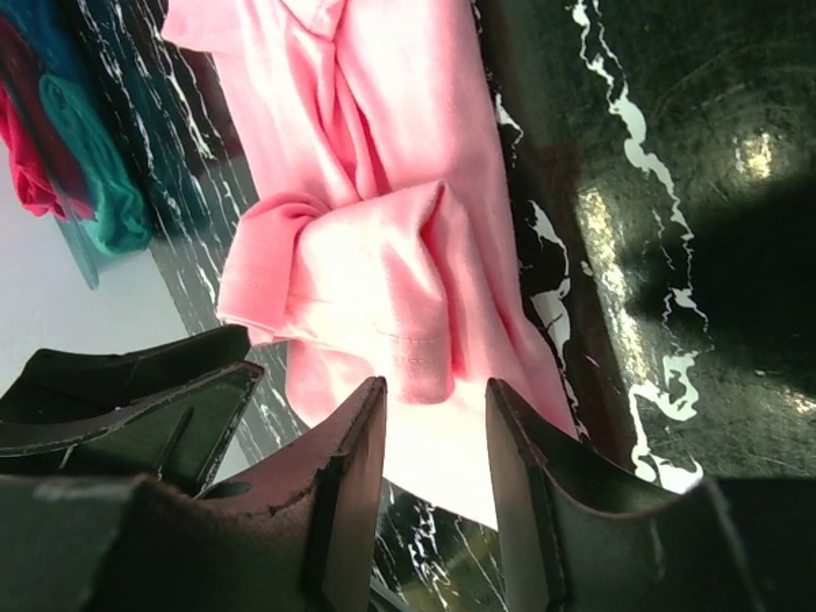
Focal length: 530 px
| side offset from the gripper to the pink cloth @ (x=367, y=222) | left 0.020 m |
